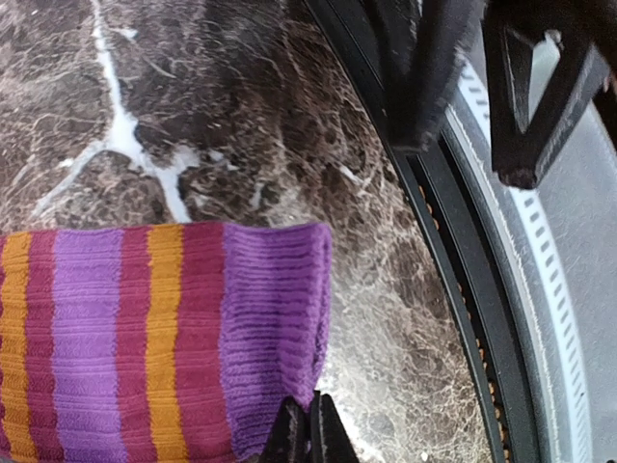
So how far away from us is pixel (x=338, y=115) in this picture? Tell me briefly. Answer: The depth at pixel (x=338, y=115) is 5.8 inches.
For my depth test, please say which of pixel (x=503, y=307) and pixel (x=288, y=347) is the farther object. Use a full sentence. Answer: Of pixel (x=503, y=307) and pixel (x=288, y=347), the one farther from the camera is pixel (x=503, y=307).
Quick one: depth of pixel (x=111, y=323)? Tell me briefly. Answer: The distance between the lens and pixel (x=111, y=323) is 3.4 inches.
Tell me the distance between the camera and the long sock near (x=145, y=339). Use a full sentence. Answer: The camera is separated from the long sock near (x=145, y=339) by 3.5 inches.
